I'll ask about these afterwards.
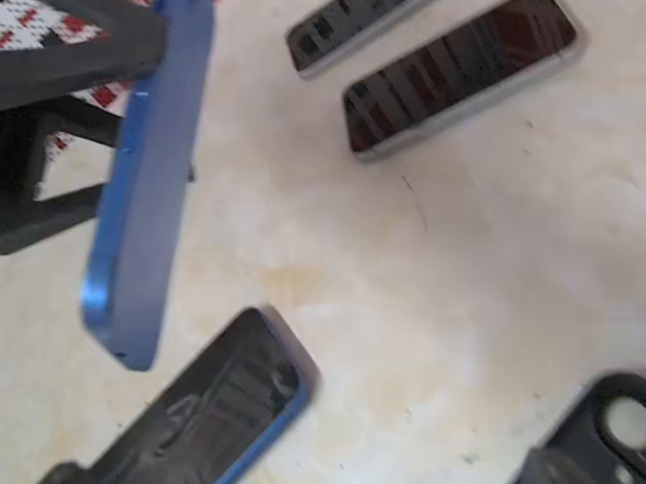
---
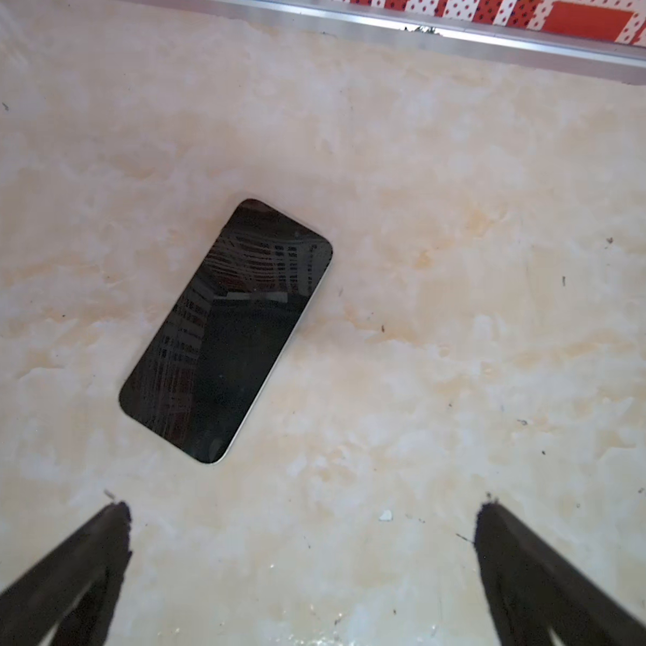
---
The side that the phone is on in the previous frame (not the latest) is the right.
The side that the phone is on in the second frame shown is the left.
